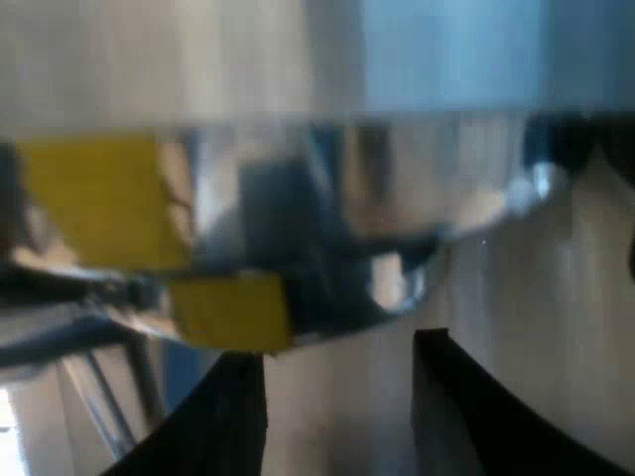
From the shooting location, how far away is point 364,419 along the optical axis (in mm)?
186

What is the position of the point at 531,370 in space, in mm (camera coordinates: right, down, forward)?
(60, 36, 179)

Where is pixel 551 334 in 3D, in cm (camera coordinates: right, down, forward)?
(6.5, 2.5, 17.6)

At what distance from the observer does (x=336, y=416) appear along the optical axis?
18.7cm

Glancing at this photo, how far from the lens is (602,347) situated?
0.574 ft

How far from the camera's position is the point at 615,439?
0.182 meters

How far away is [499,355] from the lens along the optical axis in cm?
17.9

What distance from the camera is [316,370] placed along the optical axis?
0.183m

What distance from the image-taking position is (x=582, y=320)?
0.174 m

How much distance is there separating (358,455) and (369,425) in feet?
0.037

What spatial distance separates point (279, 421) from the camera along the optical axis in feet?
0.622

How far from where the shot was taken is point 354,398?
0.185 m

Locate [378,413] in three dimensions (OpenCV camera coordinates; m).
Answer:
(0.016, 0.050, 0.185)
